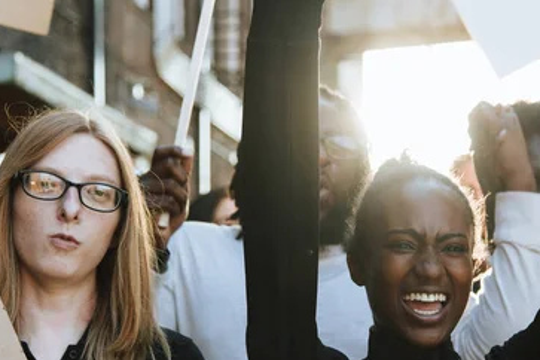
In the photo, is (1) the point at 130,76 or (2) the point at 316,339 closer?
(2) the point at 316,339

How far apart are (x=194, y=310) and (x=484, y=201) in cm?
63

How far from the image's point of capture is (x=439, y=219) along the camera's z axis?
1838 mm

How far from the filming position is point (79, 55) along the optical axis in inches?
337

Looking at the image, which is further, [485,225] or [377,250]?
[485,225]

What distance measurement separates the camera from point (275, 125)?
5.19ft

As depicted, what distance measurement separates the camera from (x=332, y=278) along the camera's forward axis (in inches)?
93.0

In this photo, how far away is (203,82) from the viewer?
11545mm

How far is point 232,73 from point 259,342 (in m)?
11.1

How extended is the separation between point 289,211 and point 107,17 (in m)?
7.71

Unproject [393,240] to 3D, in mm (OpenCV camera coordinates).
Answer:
(198, 97, 1828)

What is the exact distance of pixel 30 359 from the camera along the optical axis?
1726 millimetres

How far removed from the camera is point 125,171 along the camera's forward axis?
186cm

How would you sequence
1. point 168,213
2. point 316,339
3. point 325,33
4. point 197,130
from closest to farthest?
point 316,339 < point 168,213 < point 325,33 < point 197,130

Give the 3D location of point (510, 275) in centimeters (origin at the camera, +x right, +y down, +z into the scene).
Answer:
(46, 18, 214)

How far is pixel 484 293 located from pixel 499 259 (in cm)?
8

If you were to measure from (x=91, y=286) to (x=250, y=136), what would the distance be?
43cm

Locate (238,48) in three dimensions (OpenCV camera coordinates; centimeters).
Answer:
(-35, -146, 1284)

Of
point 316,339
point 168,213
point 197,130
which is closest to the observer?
point 316,339

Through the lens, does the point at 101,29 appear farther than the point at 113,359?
Yes

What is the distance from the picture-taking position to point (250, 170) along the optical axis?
160 cm

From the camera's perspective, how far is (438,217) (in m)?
1.84

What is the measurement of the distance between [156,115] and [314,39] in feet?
30.2
